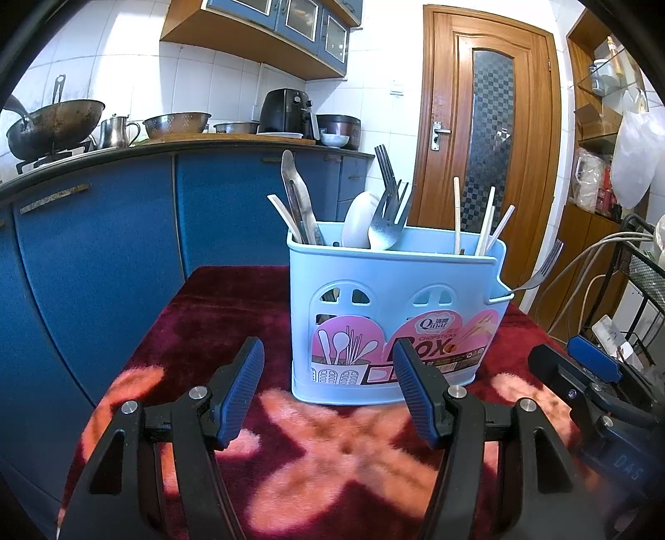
Q: Estimate the real-world distance between the spot at pixel 412,457 and the dark red patterned cloth at 333,449. Use a full sentence.
A: The spot at pixel 412,457 and the dark red patterned cloth at 333,449 are 0.06 meters apart.
Q: Estimate the real-world distance between the light blue holder at 395,316 and the spot at pixel 363,106. Use a full sentence.
A: The light blue holder at 395,316 and the spot at pixel 363,106 are 1.60 meters apart.
Q: Estimate the real-world distance between the spot at pixel 293,447 and the spot at pixel 458,88. Use a full sentence.
A: The spot at pixel 293,447 and the spot at pixel 458,88 are 1.67 meters apart.
